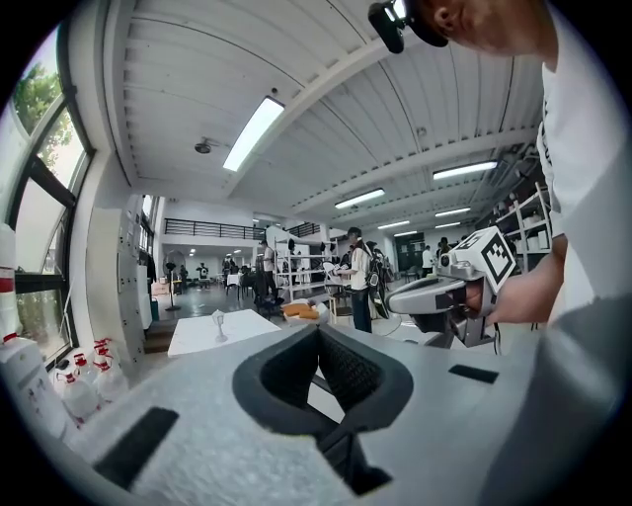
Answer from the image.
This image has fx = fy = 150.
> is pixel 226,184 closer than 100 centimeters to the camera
nope
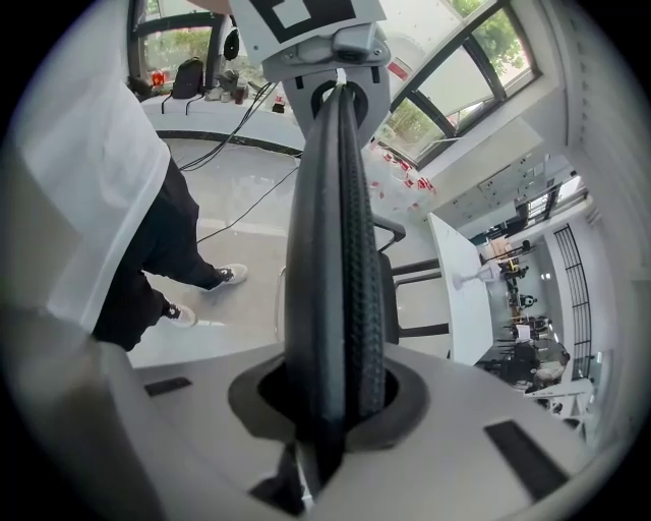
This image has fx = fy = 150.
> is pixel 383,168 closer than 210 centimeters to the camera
yep
